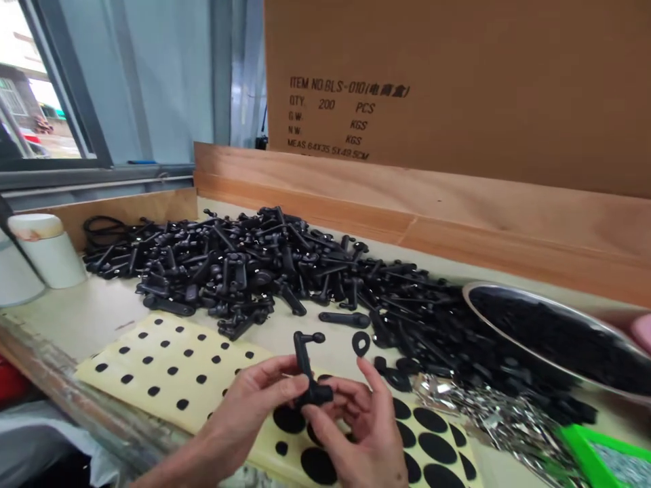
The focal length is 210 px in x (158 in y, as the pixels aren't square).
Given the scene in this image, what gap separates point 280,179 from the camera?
593 mm

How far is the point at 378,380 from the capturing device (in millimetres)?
238

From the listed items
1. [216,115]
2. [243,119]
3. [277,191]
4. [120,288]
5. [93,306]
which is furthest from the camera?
[243,119]

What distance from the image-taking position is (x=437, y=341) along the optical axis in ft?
1.455

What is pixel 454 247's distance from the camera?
60.8cm

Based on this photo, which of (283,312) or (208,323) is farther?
(283,312)

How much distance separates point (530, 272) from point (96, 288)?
0.969 meters

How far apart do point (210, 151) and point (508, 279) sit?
0.950 metres

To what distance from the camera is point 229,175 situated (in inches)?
24.73

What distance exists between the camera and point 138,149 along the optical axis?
543mm

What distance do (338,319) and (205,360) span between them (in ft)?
0.803

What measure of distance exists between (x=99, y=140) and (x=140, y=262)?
0.429 metres

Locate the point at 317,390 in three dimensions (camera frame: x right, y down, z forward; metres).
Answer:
(-0.012, 0.216, 0.239)

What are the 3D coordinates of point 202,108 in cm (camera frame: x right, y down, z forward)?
(-45.2, -66.3, 68.8)

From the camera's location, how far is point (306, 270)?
1.555 feet

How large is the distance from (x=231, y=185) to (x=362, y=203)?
0.418 metres

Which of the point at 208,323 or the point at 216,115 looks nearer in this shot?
the point at 208,323

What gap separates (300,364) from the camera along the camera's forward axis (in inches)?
9.70

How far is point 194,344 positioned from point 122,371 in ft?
0.309

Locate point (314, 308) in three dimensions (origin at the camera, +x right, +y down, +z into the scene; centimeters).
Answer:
(-2.9, 18.2, 45.8)

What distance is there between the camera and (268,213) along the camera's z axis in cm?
50.2

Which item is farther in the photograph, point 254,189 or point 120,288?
point 254,189

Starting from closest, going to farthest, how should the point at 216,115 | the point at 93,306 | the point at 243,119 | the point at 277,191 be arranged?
the point at 93,306 → the point at 277,191 → the point at 216,115 → the point at 243,119
